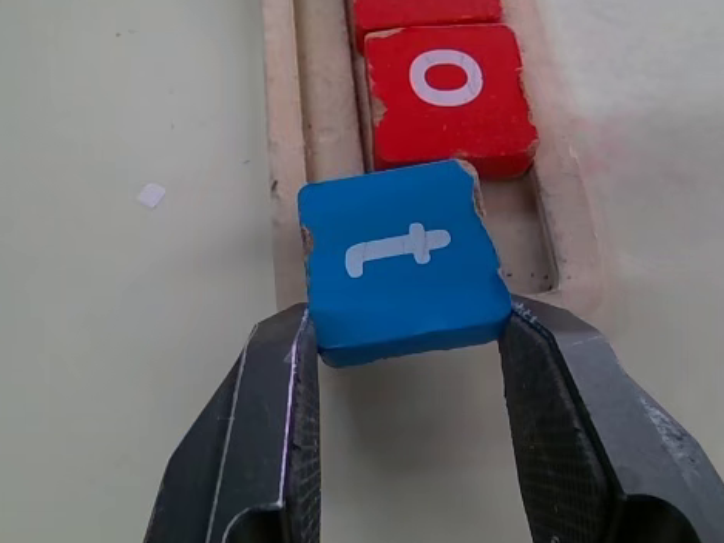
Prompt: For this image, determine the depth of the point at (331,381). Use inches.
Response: 4.3

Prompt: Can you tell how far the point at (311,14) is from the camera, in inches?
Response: 5.4

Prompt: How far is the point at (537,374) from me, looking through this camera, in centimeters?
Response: 7.9

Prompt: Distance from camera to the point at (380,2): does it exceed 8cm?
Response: yes

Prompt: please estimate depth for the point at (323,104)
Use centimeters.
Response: 12.8

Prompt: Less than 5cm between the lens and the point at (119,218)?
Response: no

